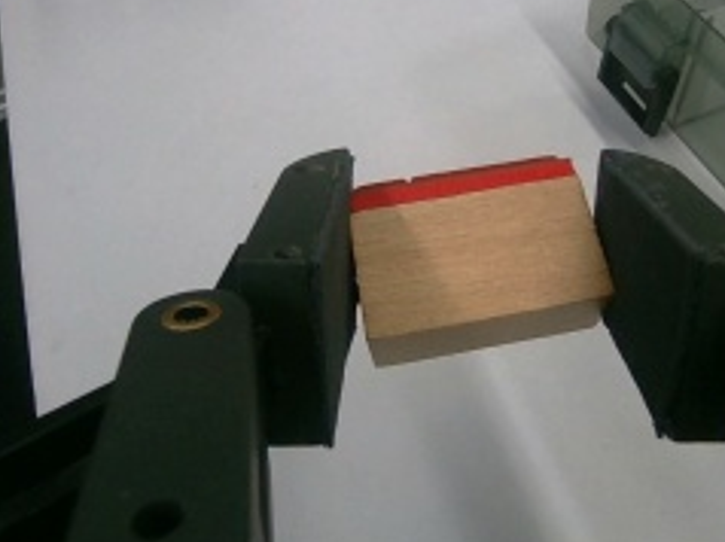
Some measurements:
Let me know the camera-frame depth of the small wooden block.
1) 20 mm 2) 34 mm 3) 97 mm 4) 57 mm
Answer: 3
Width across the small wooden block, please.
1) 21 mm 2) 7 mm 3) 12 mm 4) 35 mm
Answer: 4
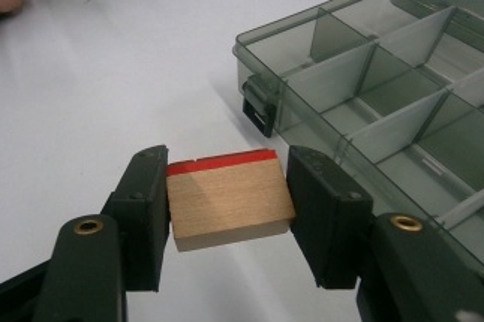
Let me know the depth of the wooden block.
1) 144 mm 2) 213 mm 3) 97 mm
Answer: 3
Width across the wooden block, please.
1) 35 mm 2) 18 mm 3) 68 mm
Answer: 1
